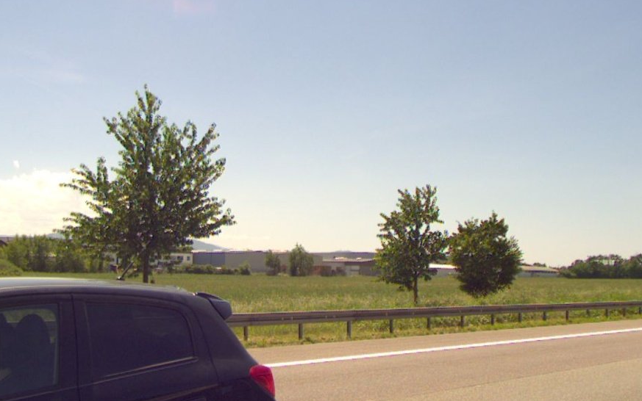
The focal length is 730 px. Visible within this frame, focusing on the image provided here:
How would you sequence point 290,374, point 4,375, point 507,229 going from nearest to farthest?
1. point 4,375
2. point 290,374
3. point 507,229

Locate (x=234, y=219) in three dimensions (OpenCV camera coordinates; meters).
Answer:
(-2.92, 0.62, 24.53)

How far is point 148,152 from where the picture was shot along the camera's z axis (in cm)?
2248

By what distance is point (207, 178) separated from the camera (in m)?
23.5

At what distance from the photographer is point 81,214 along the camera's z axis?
70.8ft

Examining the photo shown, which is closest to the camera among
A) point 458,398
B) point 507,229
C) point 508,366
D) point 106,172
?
point 458,398

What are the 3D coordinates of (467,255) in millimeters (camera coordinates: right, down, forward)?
(7225, 2752, 38030)

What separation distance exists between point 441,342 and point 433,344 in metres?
0.52

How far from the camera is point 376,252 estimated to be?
110 ft

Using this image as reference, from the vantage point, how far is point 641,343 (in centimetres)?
1866

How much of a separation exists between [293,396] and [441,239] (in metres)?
23.4

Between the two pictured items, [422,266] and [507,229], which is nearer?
[422,266]

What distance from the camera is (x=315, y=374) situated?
11.5 meters

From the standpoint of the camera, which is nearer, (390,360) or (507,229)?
(390,360)

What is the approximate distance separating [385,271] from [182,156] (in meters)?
13.1

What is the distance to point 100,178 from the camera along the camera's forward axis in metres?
22.0

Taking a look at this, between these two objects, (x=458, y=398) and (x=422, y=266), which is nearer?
(x=458, y=398)

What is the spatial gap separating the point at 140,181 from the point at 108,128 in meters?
2.30

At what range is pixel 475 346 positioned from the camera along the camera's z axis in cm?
1731

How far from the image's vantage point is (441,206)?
3325cm

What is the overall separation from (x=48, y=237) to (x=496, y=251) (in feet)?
76.6

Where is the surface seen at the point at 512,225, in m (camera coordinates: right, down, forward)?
(9.08, 1.22, 36.93)

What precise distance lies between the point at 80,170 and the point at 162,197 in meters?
2.85
